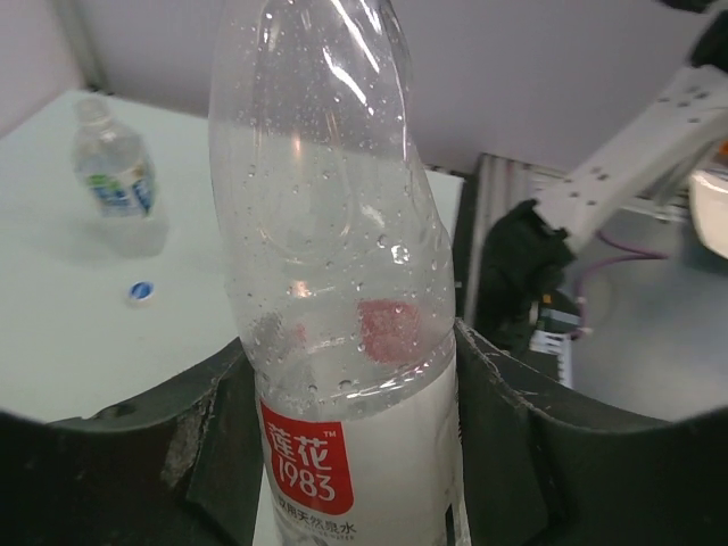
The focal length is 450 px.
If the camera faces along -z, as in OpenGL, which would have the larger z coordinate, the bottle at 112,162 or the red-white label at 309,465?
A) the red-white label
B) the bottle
A) the red-white label

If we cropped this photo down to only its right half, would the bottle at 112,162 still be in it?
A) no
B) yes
A) no

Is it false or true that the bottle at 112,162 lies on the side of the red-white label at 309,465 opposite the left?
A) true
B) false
B) false

